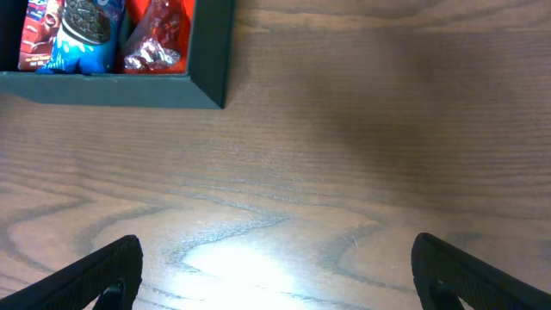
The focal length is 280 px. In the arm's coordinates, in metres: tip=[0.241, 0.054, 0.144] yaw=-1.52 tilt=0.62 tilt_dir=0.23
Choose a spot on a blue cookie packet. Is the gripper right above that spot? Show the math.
Blue cookie packet: pixel (87, 39)
Spot straight below the gripper: (295, 224)
Error right in the picture ≈ -0.158 m
Error up in the picture ≈ 0.143 m
Picture right, in the arm's axes = (cos(yaw), sin(yaw)) = (cos(-1.52), sin(-1.52)) = (0.051, -0.999)
Picture up, in the arm's axes = (-sin(yaw), cos(yaw)) = (0.999, 0.051)
Move = error right * picture right + error up * picture up = -0.158 * (0.051, -0.999) + 0.143 * (0.999, 0.051) = (0.135, 0.165) m
Goal = tip + move = (0.241, 0.054) + (0.135, 0.165) = (0.376, 0.219) m
Length of the move = sqrt(0.135^2 + 0.165^2) = 0.213 m
Lined up (within 0.02 m)? 0.213 >= 0.02, so no
